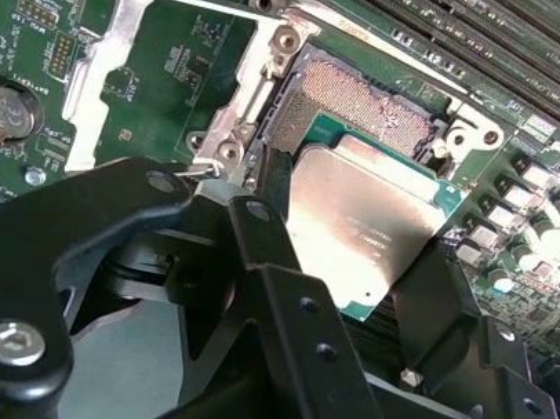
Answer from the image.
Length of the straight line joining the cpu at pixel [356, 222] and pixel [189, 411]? 8.8 centimetres.
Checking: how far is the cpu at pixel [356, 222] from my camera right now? 14.6 centimetres.
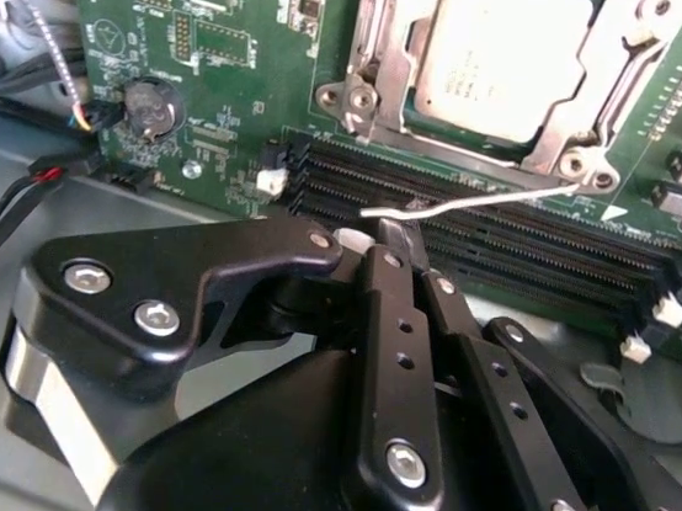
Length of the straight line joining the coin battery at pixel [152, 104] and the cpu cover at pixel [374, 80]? 8.6 centimetres.
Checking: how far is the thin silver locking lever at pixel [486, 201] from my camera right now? 16.9 centimetres.
